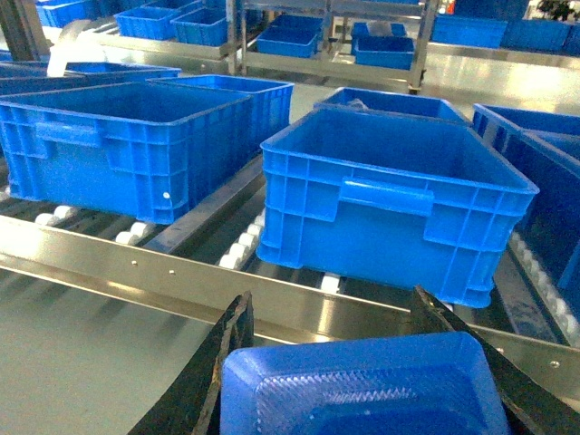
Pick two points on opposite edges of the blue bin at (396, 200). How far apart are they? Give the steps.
Actual size ≈ 29.7 cm
Opposite edges: (263, 171), (513, 226)
Size in pixels = √((513 - 263)² + (226 - 171)²) = 256 px
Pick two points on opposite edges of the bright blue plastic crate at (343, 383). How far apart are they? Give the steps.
Actual size ≈ 4.7 cm
Opposite edges: (223, 383), (494, 383)
Size in pixels = 494 - 223 = 271 px
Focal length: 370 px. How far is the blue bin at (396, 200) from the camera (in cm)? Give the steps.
Depth = focal length × actual size / size in pixels = 370 × 29.7 / 256 = 42.9 cm
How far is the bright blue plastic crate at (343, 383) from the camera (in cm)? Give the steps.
Depth = focal length × actual size / size in pixels = 370 × 4.7 / 271 = 6.4 cm
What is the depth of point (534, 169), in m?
0.667
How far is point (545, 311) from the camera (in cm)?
49.1
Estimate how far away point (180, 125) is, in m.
0.543
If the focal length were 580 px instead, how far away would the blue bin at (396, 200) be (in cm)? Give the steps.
Depth = focal length × actual size / size in pixels = 580 × 29.7 / 256 = 67.3 cm
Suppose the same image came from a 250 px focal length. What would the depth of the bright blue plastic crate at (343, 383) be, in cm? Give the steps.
Depth = focal length × actual size / size in pixels = 250 × 4.7 / 271 = 4.3 cm
